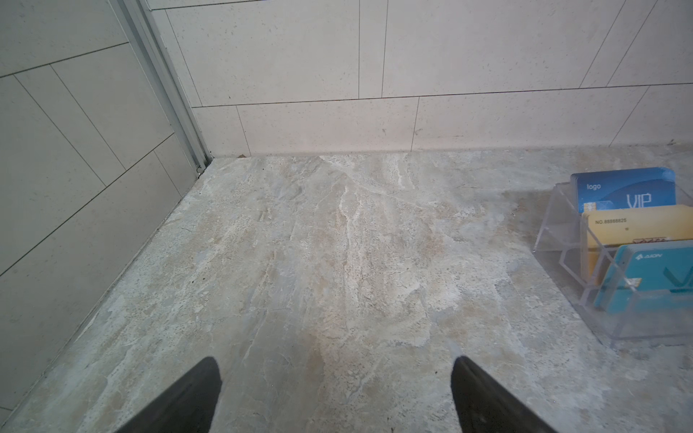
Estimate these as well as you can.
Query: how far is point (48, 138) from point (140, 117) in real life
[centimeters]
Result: It's about 12.5 centimeters.
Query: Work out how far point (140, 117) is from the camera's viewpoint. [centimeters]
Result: Point (140, 117) sits about 36.2 centimeters away.
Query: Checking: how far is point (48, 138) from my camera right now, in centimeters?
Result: The camera is 25.7 centimeters from point (48, 138).
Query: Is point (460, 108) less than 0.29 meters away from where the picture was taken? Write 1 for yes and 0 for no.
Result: 0
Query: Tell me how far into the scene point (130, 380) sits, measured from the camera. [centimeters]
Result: Somewhere near 19.6 centimeters.
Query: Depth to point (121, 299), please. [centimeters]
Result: It's roughly 24.9 centimeters from the lens.
